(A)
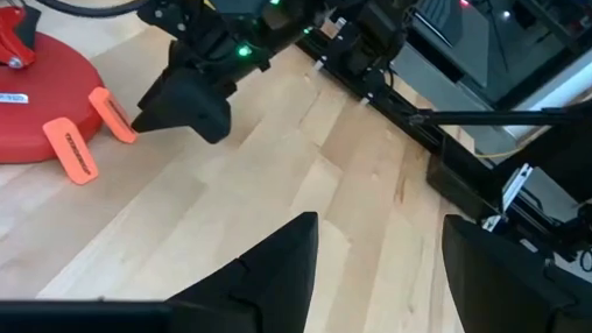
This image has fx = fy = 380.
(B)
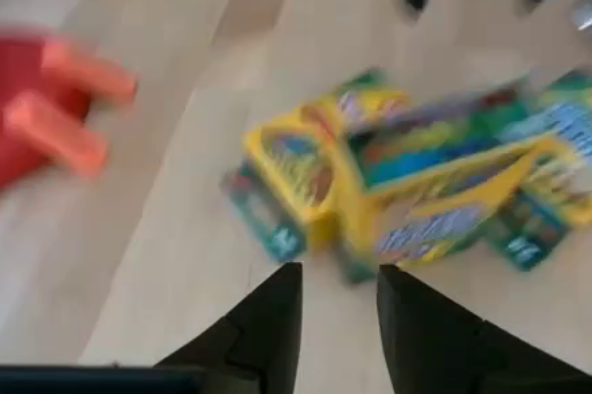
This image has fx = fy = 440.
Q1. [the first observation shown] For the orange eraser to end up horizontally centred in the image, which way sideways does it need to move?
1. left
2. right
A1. 2. right

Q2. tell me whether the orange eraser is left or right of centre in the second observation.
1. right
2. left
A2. 2. left

